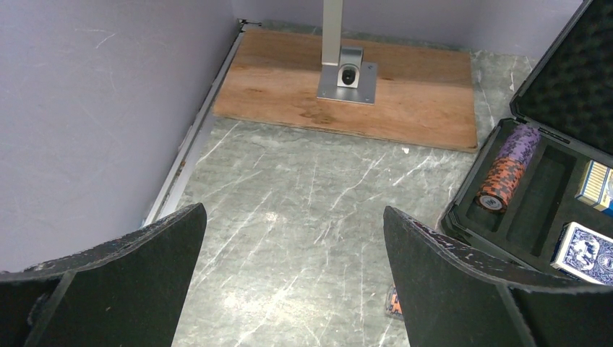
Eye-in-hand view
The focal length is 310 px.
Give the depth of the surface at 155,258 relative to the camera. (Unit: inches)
About 4.0 in from the camera.

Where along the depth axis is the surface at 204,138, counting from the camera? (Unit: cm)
Approximately 53.3 cm.

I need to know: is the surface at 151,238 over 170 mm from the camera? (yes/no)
No.

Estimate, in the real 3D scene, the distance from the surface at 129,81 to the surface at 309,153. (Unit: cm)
About 27.3 cm apart.

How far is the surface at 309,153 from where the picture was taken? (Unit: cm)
Somewhere near 50.3 cm.

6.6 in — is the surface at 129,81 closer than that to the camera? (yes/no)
No.

